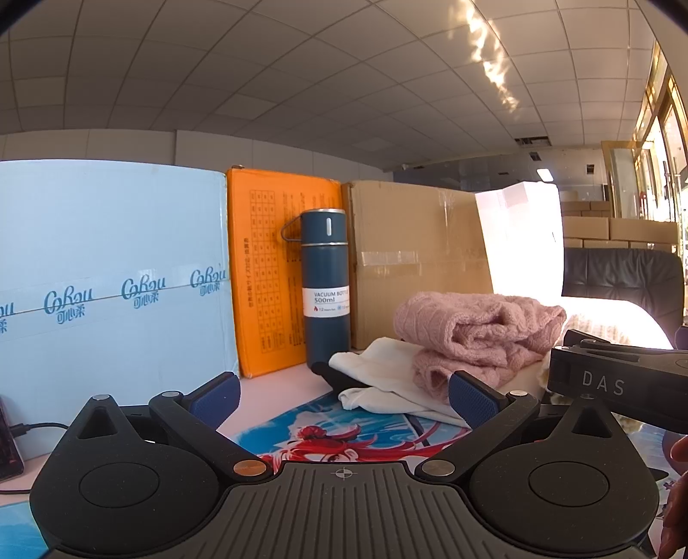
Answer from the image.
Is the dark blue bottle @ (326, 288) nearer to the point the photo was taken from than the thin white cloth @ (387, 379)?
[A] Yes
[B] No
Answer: B
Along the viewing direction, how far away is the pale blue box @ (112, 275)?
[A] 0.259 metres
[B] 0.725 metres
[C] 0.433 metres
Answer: A
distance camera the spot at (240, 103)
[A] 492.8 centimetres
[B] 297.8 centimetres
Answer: B
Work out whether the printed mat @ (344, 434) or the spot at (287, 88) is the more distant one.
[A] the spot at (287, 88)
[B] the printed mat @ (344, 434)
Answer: A
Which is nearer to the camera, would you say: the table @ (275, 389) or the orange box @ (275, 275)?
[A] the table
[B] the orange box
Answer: A
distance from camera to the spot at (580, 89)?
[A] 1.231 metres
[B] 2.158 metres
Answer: B
